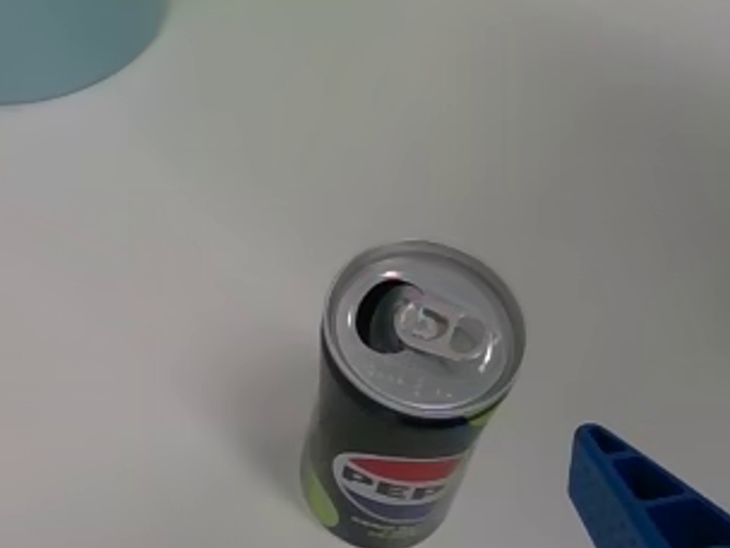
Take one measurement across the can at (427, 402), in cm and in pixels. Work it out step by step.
Actual size ≈ 4.3 cm
Edge pixels: (320, 376), (488, 418)
Apparent size = sqrt((488 - 320)^2 + (418 - 376)^2) = 173 px
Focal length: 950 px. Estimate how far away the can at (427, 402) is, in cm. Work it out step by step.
Depth = focal length * actual size / apparent size = 950 * 4.3 / 173 = 23.6 cm
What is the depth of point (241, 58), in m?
0.453
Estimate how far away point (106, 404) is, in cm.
34.1
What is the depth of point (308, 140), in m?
0.420
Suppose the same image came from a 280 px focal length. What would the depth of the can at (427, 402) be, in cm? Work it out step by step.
Depth = focal length * actual size / apparent size = 280 * 4.3 / 173 = 7.0 cm
